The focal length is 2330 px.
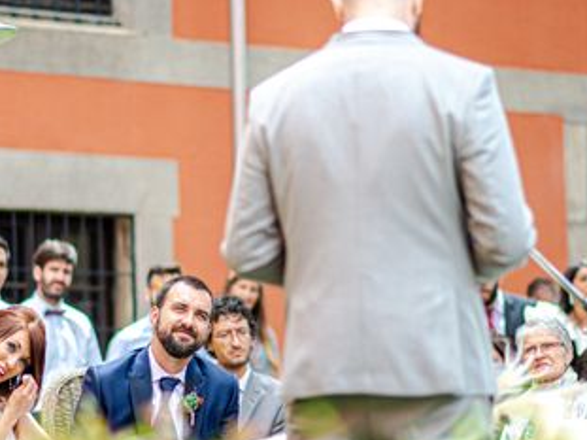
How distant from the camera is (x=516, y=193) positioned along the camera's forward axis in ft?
16.0

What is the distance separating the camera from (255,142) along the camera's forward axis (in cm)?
501

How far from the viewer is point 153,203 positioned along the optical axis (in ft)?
43.4

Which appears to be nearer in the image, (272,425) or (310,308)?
(310,308)

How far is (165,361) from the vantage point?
25.8ft

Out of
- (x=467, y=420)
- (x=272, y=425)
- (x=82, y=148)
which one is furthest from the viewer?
(x=82, y=148)

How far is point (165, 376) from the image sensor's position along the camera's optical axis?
789 cm

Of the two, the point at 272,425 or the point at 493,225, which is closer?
the point at 493,225

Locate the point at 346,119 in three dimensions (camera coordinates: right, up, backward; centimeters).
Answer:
(11, 21, -488)

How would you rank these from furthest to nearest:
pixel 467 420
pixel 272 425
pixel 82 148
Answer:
pixel 82 148, pixel 272 425, pixel 467 420

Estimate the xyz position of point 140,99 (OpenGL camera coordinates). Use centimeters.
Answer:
(-87, 69, -1326)

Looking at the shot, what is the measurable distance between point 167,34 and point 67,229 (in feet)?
4.14

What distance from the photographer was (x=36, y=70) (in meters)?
12.9

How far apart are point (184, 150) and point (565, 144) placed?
9.08 feet

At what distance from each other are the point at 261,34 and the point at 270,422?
18.9 ft

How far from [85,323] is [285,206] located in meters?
6.62

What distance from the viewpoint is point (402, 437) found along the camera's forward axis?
483cm

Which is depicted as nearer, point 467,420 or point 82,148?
point 467,420

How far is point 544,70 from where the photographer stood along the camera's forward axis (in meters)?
14.8

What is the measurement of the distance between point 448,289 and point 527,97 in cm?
995

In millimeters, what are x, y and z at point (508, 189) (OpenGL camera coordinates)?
(447, 63, -4843)

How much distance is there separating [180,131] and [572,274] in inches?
93.9

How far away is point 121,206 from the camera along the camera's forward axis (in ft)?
43.0
